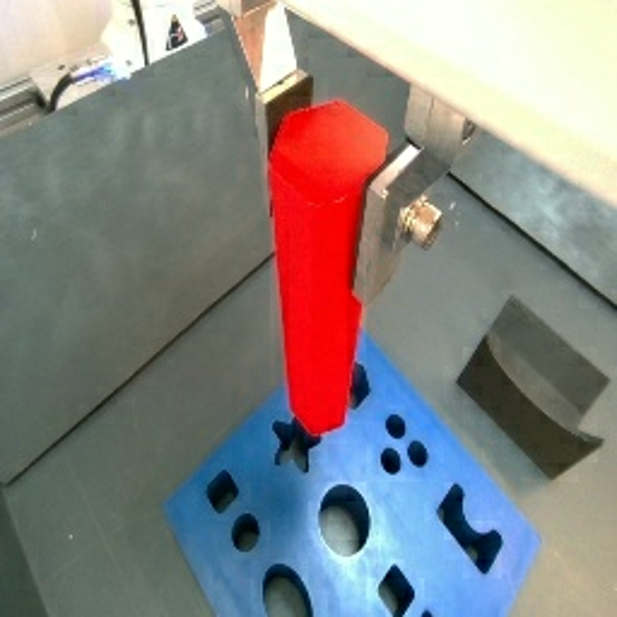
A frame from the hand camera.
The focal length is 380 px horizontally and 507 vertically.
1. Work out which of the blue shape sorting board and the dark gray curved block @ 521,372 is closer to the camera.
blue shape sorting board
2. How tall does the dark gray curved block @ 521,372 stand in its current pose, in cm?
6.5
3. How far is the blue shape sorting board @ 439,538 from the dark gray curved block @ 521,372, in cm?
21.4
